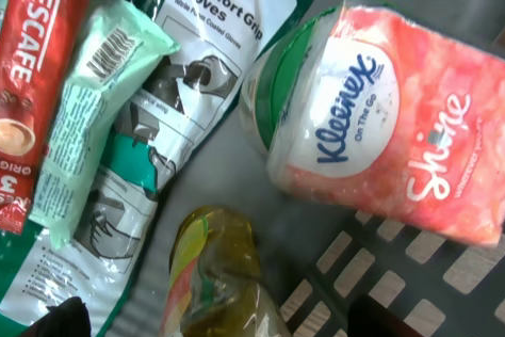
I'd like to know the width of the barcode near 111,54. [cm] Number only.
1.2
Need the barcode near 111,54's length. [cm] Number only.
2.3
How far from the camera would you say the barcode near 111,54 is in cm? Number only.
15.7
